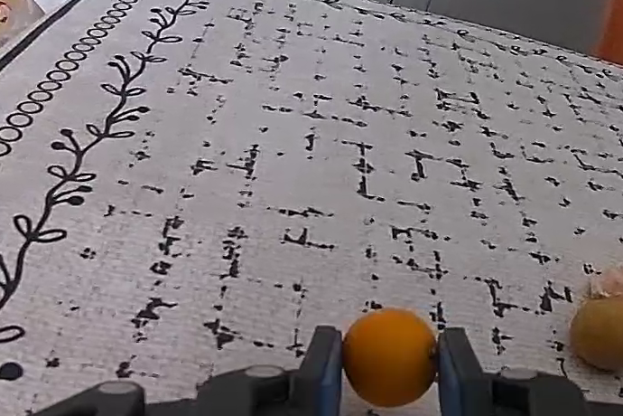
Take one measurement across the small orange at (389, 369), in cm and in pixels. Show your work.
True size ≈ 2.2 cm
Opposite edges: (389, 308), (389, 408)
Size in pixels = 408 - 308 = 100 px
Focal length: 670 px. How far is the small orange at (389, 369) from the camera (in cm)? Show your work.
Distance = focal length × true size / size in pixels = 670 × 2.2 / 100 = 14.7 cm
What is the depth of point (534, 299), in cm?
23.1
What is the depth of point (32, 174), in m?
0.209
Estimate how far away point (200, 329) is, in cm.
17.9
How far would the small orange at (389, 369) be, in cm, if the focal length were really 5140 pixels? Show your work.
Distance = focal length × true size / size in pixels = 5140 × 2.2 / 100 = 113.1 cm
